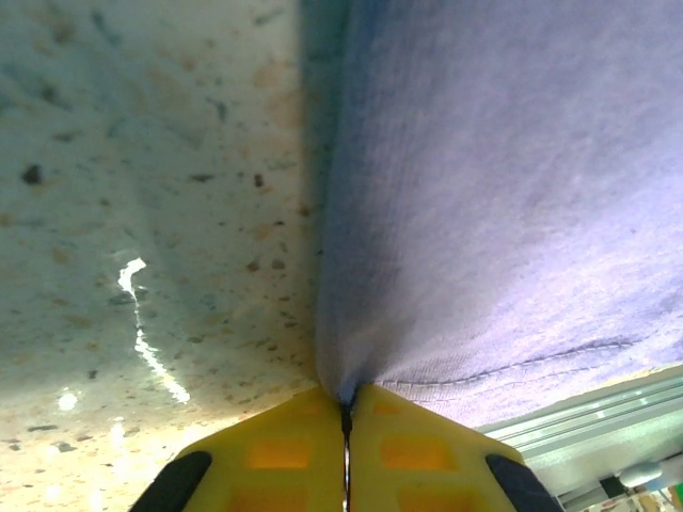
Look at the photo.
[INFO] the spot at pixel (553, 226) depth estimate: 6 cm.
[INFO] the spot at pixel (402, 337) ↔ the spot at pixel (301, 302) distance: 2 cm.
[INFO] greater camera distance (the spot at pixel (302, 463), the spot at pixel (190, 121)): The spot at pixel (302, 463).
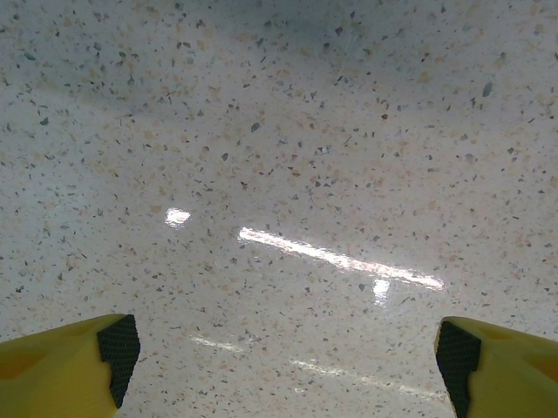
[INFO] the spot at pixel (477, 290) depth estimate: 17 cm.
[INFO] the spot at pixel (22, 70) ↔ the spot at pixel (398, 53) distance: 15 cm.
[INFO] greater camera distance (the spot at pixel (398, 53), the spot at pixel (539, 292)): The spot at pixel (539, 292).
